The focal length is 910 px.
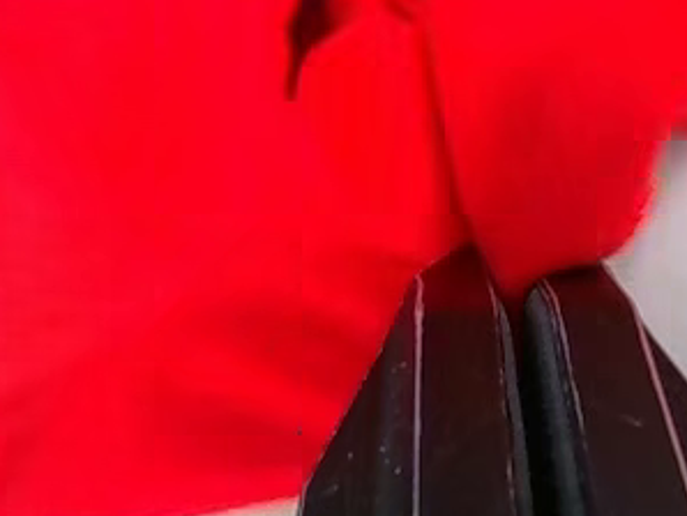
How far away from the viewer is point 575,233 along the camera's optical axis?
0.077m

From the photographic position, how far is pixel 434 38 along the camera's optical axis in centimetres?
8.8

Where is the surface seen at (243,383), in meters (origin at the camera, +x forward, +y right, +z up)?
(0.112, -0.012, -0.015)

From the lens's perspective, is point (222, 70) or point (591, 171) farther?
point (222, 70)

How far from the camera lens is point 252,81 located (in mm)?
113

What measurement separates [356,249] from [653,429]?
0.039 meters

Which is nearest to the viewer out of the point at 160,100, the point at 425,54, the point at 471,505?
the point at 471,505

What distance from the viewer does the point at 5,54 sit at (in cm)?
14.0

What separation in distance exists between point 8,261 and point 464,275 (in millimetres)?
81

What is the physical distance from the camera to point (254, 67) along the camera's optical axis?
0.113 metres

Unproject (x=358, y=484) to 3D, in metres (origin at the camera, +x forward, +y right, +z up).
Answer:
(0.064, 0.001, -0.015)

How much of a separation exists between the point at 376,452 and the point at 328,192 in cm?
3.9

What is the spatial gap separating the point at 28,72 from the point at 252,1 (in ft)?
0.141

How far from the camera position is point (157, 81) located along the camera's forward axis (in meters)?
0.128

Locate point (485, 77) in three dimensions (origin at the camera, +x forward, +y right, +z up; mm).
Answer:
(82, 13, 17)

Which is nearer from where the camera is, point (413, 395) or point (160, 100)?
point (413, 395)

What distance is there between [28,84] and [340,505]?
0.098m

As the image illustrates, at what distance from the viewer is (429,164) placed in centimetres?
8.7

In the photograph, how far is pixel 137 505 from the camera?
0.122 meters

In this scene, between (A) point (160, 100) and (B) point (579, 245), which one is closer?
(B) point (579, 245)

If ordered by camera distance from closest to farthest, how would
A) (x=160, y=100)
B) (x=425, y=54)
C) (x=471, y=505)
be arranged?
(x=471, y=505)
(x=425, y=54)
(x=160, y=100)

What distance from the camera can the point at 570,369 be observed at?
6.8cm

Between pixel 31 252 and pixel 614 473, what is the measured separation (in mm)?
96
